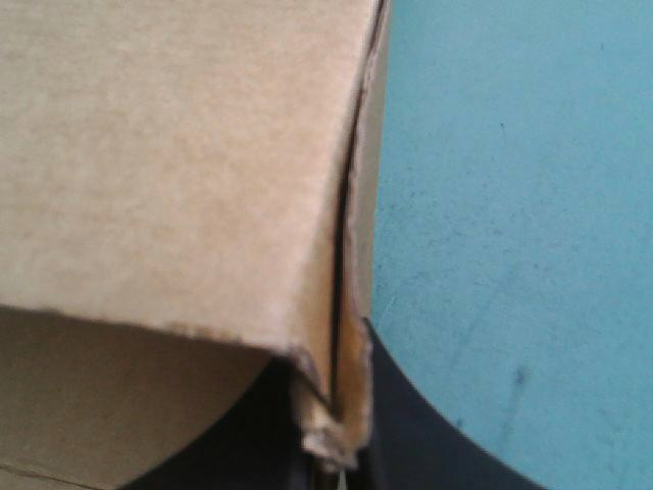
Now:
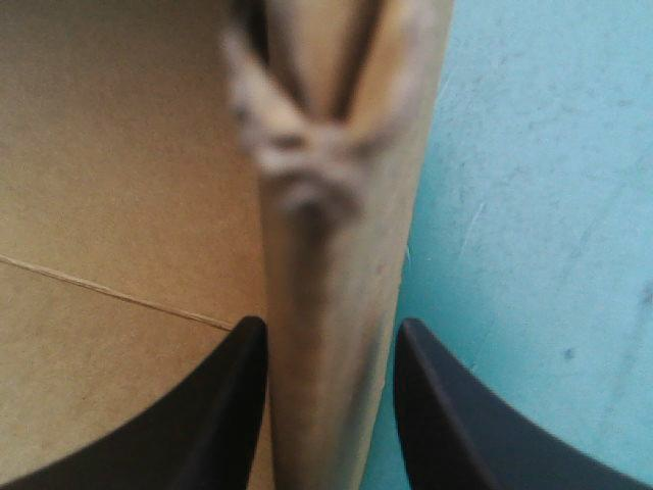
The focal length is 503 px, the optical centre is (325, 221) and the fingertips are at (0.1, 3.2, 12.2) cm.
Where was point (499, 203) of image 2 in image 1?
[406, 298]
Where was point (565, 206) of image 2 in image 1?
[456, 304]
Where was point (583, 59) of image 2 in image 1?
[468, 199]
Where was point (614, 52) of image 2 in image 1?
[490, 197]
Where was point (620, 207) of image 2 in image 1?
[496, 307]
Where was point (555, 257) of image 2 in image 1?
[448, 342]
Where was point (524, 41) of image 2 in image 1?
[427, 183]
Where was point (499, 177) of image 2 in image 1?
[406, 278]
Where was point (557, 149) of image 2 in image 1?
[450, 261]
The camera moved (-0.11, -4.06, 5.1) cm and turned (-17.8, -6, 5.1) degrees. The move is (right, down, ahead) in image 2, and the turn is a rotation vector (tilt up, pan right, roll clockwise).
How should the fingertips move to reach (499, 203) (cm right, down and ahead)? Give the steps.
Match in image 1: (406, 298)
Lens distortion: small
Corrected for the turn = (406, 298) rotated by (17.8, 6, -5.1) degrees = (462, 130)
Parallax in y = 130 − 203 = -73 px
Pixels from centre = 130 − 221 = -91 px
Depth = (focal length × move down − pixels from centre × move ahead) ÷ parallax = (503 × (-4.06) − (-91) × 5.1) ÷ (-73) = (-2042.18 − (-464.1)) ÷ (-73) = -1578.08 ÷ (-73) = 21.6 cm
Right of the camera = (x − centre x) × depth ÷ focal length = (499 − 325) × 21.6 ÷ 503 = 7.5 cm
Down from the camera = (y − centre y) × depth ÷ focal length = (203 − 221) × 21.6 ÷ 503 = -0.8 cm
Offset = (right, down, depth) − fingertips = (7.5, -0.8, 21.6) − (0.1, 3.2, 12.2) = (7.4, -4.0, 9.4) cm
Is that point where the fingertips would close? no
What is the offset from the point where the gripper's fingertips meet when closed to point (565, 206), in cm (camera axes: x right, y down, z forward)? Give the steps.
Match in image 1: (456, 304)
Lens distortion: small
Corrected for the turn = (456, 304) rotated by (17.8, 6, -5.1) degrees = (515, 132)
Parallax in y = 132 − 206 = -74 px
Pixels from centre = 132 − 221 = -89 px
Depth = (focal length × move down − pixels from centre × move ahead) ÷ parallax = (503 × (-4.06) − (-89) × 5.1) ÷ (-74) = (-2042.18 − (-453.9)) ÷ (-74) = -1588.28 ÷ (-74) = 21.5 cm
Right of the camera = (x − centre x) × depth ÷ focal length = (565 − 325) × 21.5 ÷ 503 = 10.3 cm
Down from the camera = (y − centre y) × depth ÷ focal length = (206 − 221) × 21.5 ÷ 503 = -0.6 cm
Offset = (right, down, depth) − fingertips = (10.3, -0.6, 21.5) − (0.1, 3.2, 12.2) = (10.2, -3.8, 9.3) cm
Is that point where the fingertips would close? no
